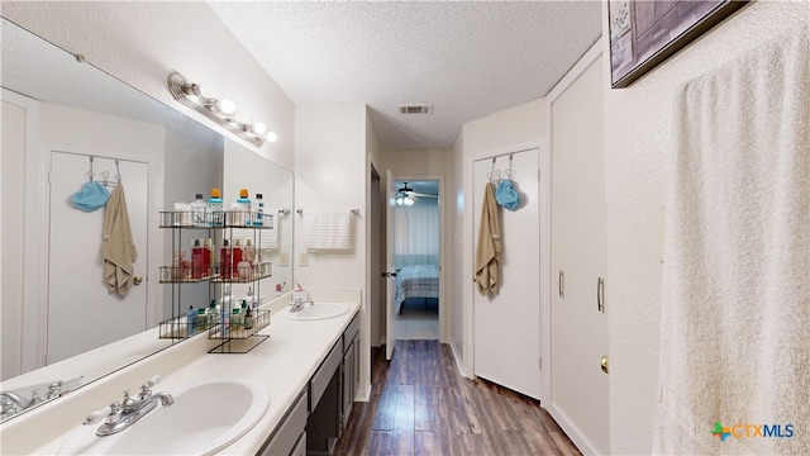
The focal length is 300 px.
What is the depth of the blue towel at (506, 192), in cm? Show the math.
Opposite edges: (508, 178), (508, 210)
Real size ~ 26.9 cm
Size in pixels = 210 - 178 = 32 px
Depth = focal length * real size / size in pixels = 300 * 26.9 / 32 = 252.2 cm
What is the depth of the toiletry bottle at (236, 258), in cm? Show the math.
Opposite edges: (236, 239), (236, 277)
Real size ~ 18.9 cm
Size in pixels = 277 - 239 = 38 px
Depth = focal length * real size / size in pixels = 300 * 18.9 / 38 = 149.2 cm
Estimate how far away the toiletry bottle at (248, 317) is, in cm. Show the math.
Opposite edges: (249, 305), (247, 329)
Real size ~ 11.9 cm
Size in pixels = sqrt((249 - 247)**2 + (329 - 305)**2) = 24 px
Depth = focal length * real size / size in pixels = 300 * 11.9 / 24 = 148.8 cm
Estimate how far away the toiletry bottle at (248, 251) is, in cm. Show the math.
Opposite edges: (251, 239), (251, 264)
Real size ~ 13.3 cm
Size in pixels = 264 - 239 = 25 px
Depth = focal length * real size / size in pixels = 300 * 13.3 / 25 = 159.6 cm
